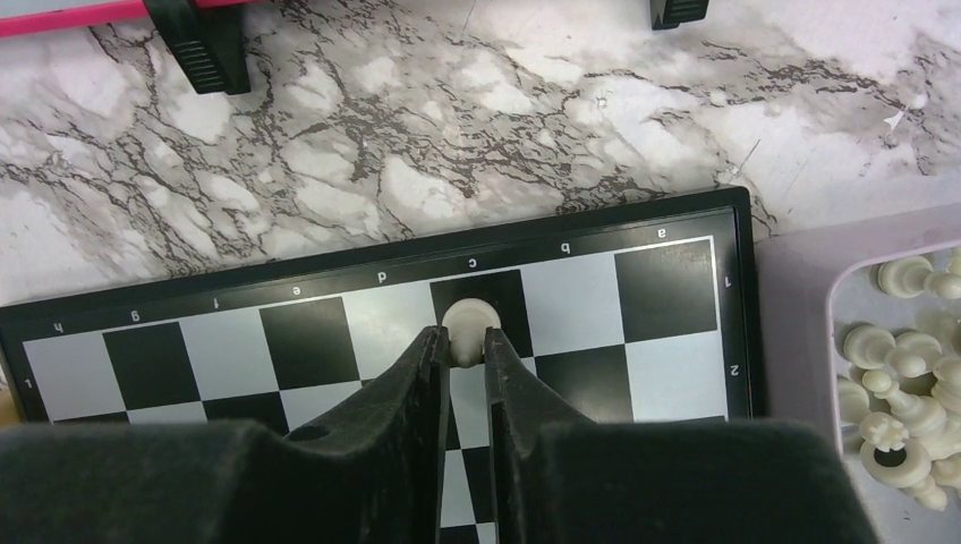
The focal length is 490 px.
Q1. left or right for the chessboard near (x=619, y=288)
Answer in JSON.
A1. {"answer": "right"}

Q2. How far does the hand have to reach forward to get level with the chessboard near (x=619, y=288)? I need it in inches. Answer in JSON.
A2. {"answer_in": 0.9}

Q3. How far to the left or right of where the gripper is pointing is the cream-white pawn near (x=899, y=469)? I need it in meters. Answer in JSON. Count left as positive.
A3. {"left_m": -0.151}

